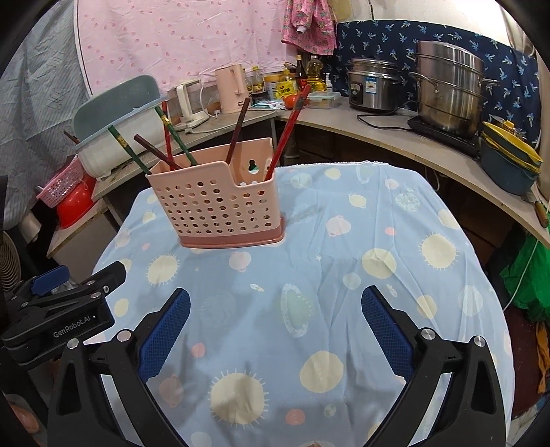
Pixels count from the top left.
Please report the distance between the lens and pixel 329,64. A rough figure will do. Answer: Approximately 103cm
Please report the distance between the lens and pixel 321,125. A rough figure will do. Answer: Approximately 68cm
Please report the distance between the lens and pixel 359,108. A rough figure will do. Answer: Approximately 81cm
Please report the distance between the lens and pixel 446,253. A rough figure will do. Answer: Approximately 25cm
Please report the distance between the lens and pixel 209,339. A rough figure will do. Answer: Approximately 23cm
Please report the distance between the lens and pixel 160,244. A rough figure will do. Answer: Approximately 37cm
